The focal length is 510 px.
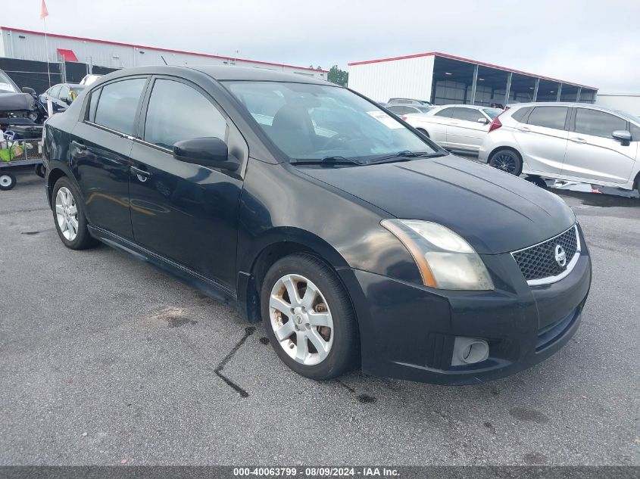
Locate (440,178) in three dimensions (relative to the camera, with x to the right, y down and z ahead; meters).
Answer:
(0.70, -0.35, 2.92)

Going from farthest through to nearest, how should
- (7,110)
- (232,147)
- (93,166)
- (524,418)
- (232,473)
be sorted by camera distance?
(7,110) → (93,166) → (232,147) → (524,418) → (232,473)

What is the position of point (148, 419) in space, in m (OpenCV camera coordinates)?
(-0.80, 0.84, 2.36)

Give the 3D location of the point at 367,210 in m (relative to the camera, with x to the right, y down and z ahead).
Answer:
(0.23, -0.14, 2.40)

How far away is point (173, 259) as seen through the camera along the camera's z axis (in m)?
3.36

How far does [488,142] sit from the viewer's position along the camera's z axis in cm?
970

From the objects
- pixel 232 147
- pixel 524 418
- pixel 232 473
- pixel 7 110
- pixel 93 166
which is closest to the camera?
pixel 232 473

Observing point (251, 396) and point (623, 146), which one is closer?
point (251, 396)

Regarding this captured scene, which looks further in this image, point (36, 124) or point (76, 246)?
point (36, 124)

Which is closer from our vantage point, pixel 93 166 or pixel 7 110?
pixel 93 166

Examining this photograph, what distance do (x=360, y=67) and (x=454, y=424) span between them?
36.4 m

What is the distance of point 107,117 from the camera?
4.02 meters

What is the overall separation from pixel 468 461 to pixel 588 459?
1.70ft

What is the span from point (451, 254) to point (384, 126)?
1.72m

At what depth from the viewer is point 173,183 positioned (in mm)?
3180

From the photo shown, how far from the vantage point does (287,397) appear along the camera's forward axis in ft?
8.43

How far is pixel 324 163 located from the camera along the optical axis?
2.89 m

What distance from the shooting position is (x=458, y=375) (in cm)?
228

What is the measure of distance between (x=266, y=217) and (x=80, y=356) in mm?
1356

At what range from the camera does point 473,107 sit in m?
13.2

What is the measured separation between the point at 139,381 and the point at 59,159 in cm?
264

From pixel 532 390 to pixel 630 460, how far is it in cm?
59

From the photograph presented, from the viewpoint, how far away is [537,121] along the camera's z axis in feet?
30.2
